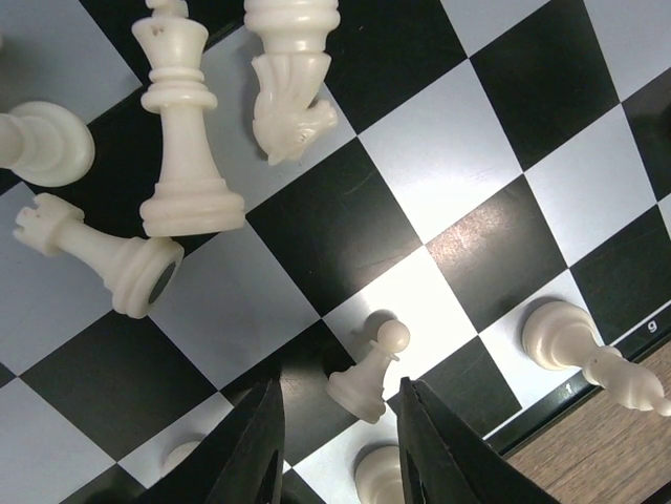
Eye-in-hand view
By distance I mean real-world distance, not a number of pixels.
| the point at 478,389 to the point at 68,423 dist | 4.2in |
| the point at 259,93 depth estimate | 3.2in |
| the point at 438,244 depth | 4.1in |
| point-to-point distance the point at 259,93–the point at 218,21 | 0.7in |
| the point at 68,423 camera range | 3.8in |
